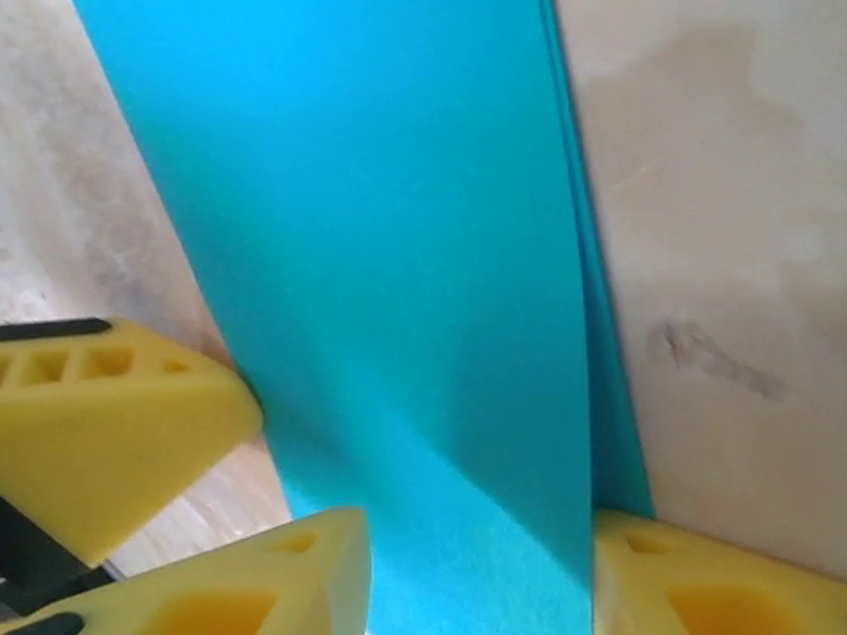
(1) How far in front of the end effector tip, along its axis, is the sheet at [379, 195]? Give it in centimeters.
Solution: 1.9 cm
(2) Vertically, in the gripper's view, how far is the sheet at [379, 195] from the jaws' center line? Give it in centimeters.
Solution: 4.1 cm up
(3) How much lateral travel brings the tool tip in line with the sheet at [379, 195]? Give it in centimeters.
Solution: 1.2 cm to the left
